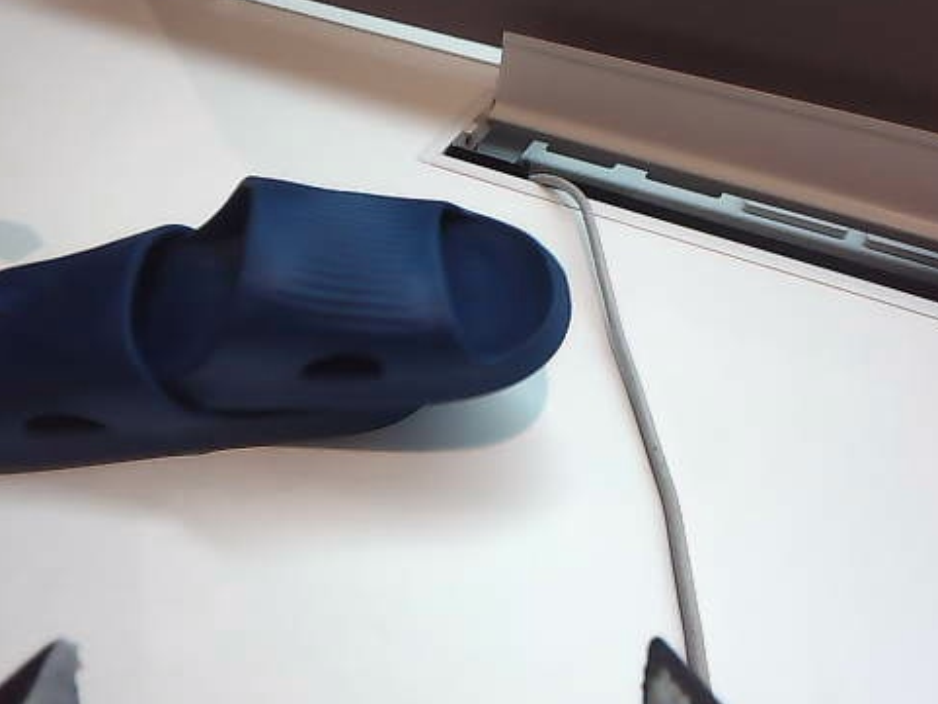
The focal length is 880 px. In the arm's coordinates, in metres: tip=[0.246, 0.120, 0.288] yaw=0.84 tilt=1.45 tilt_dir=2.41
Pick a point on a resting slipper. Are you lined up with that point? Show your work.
Resting slipper: at (318, 312)
Spot straight below the gripper: below the picture
Offset right in the picture ≈ -0.051 m
Offset up in the picture ≈ 0.246 m
Picture right, in the arm's axes = (cos(yaw), sin(yaw)) = (cos(0.84), sin(0.84)) = (0.667, 0.745)
Picture up, in the arm's axes = (-sin(yaw), cos(yaw)) = (-0.745, 0.667)
Move = offset right · picture right + offset up · picture up = -0.051 · (0.667, 0.745) + 0.246 · (-0.745, 0.667) = (-0.217, 0.126) m
Goal = tip + move = (0.246, 0.120) + (-0.217, 0.126) = (0.029, 0.246) m
Distance to move = √((-0.217)² + 0.126²) = 0.251 m
Lined up (within 0.02 m)? 0.251 ≥ 0.02, so no
